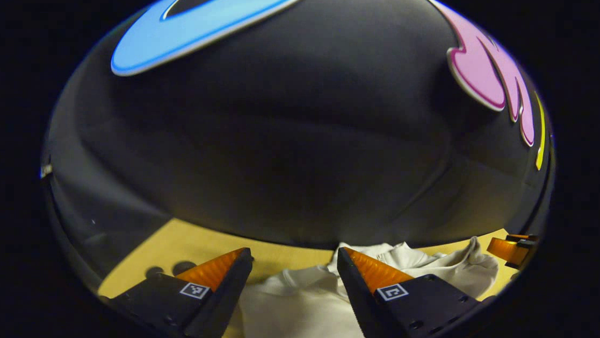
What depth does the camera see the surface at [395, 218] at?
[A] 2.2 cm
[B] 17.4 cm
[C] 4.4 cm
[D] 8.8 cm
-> [B]
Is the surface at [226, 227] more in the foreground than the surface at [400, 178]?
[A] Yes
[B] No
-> [B]
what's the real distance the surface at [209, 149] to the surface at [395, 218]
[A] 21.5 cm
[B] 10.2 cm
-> [A]
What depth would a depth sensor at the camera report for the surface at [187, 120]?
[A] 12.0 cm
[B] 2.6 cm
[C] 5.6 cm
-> [A]
